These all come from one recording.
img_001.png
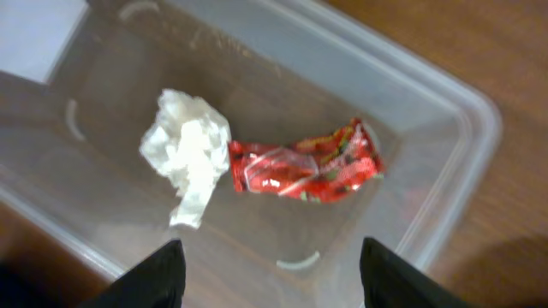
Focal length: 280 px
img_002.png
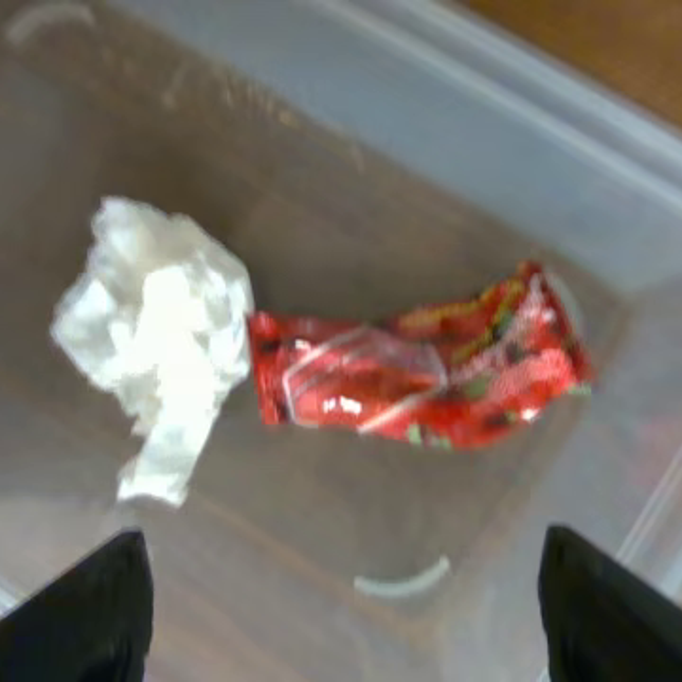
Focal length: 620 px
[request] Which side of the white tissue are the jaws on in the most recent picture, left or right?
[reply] right
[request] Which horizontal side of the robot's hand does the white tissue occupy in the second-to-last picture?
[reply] left
